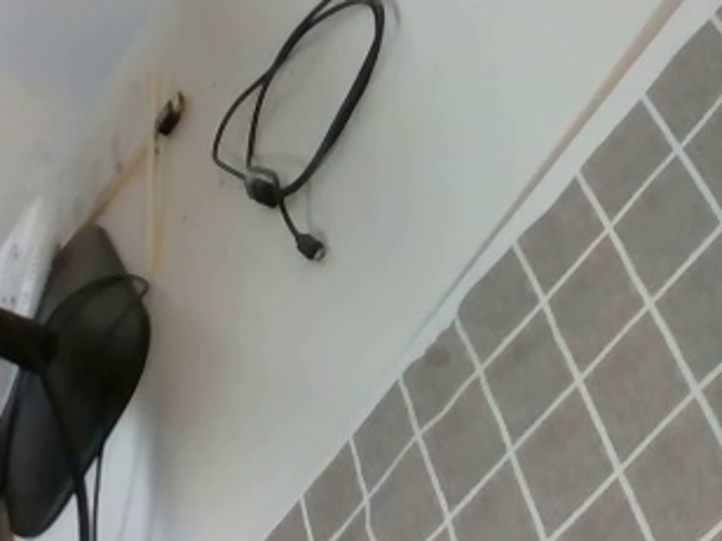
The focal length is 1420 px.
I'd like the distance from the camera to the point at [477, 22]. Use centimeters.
70.7 centimeters
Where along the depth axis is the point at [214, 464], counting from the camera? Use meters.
0.752 meters
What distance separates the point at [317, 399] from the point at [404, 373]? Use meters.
0.074 meters
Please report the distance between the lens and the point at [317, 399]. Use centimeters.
68.7 centimeters
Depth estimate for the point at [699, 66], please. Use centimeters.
53.7 centimeters
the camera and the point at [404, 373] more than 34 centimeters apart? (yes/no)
yes
